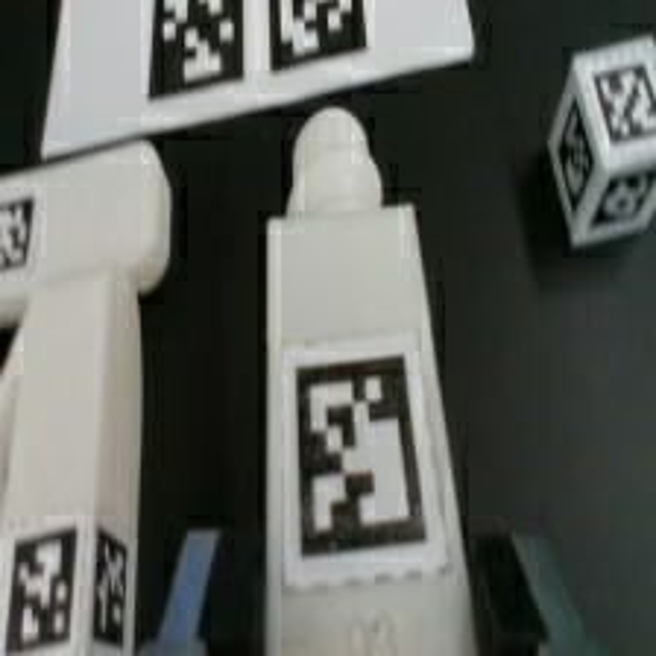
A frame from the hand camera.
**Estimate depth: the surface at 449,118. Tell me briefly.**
Close to 8.2 inches.

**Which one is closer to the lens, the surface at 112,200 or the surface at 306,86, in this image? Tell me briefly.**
the surface at 112,200

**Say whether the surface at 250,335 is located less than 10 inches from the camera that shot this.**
Yes.

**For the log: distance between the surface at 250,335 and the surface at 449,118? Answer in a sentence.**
That's roughly 4.1 inches.

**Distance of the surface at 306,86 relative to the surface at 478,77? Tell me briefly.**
Best guess: 3.1 inches.

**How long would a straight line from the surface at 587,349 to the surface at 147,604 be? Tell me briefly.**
approx 6.7 inches

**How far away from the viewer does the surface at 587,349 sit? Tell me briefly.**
Estimated at 6.9 inches.

